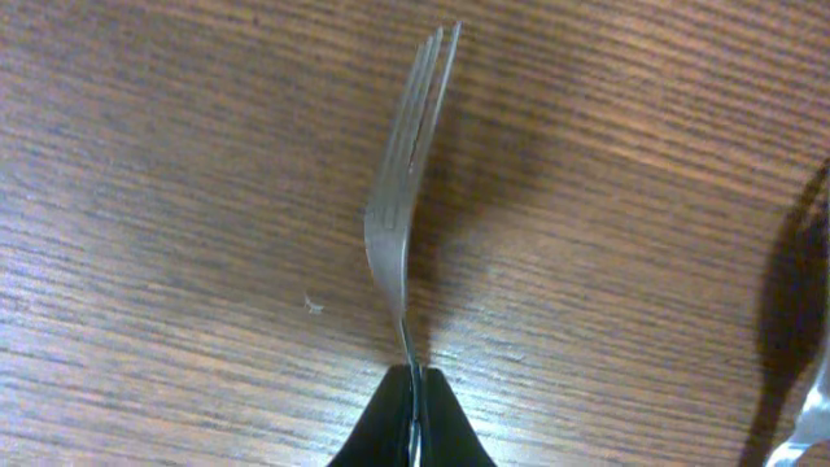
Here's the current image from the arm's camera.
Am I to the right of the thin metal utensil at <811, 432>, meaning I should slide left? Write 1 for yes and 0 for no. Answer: 0
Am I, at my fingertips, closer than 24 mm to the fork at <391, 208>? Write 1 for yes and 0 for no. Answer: 0
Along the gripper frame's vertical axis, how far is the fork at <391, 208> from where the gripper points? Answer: up 0.036 m
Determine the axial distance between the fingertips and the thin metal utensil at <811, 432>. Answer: 0.012 m
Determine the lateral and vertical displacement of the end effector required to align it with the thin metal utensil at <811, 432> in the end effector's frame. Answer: right 0.111 m, down 0.028 m
